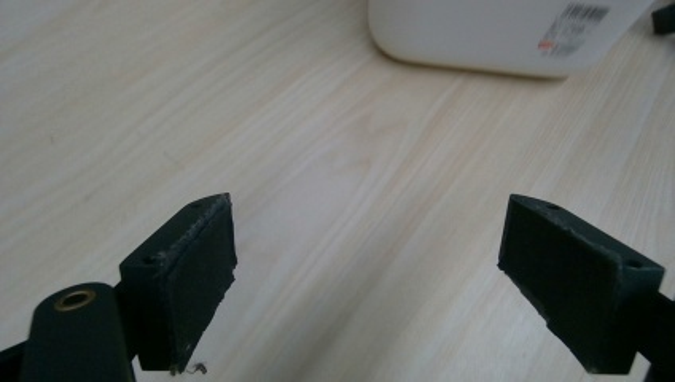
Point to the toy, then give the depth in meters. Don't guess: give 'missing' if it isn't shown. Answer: missing
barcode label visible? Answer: yes
